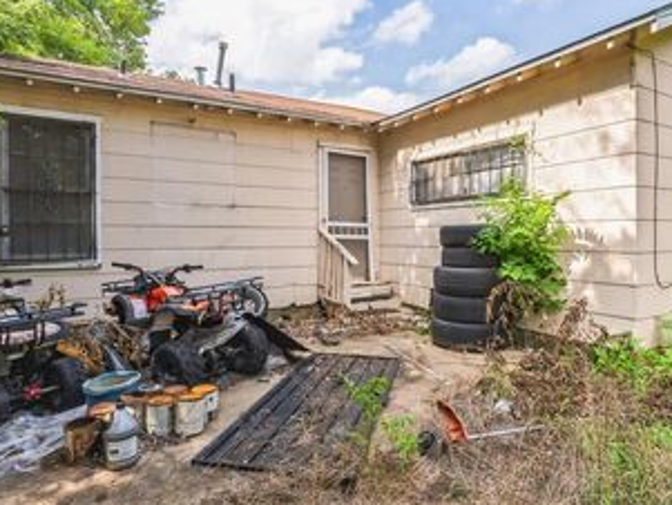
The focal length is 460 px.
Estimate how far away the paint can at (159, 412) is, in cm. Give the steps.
Edges: (159, 393), (159, 437)
Real size ≈ 28.0 cm
Size in pixels = 437 - 393 = 44 px
Depth = focal length * real size / size in pixels = 460 * 28.0 / 44 = 292.7 cm
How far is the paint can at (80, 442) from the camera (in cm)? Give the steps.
Edges: (83, 416), (83, 461)
Real size ≈ 25.3 cm
Size in pixels = 461 - 416 = 45 px
Depth = focal length * real size / size in pixels = 460 * 25.3 / 45 = 258.6 cm
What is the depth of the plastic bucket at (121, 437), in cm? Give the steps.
Edges: (119, 407), (121, 469)
Real size ≈ 33.8 cm
Size in pixels = sqrt((121 - 119)^2 + (469 - 407)^2) = 62 px
Depth = focal length * real size / size in pixels = 460 * 33.8 / 62 = 250.8 cm
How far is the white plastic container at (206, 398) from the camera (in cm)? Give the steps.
Edges: (208, 383), (208, 419)
Real size ≈ 24.7 cm
Size in pixels = 419 - 383 = 36 px
Depth = focal length * real size / size in pixels = 460 * 24.7 / 36 = 315.6 cm
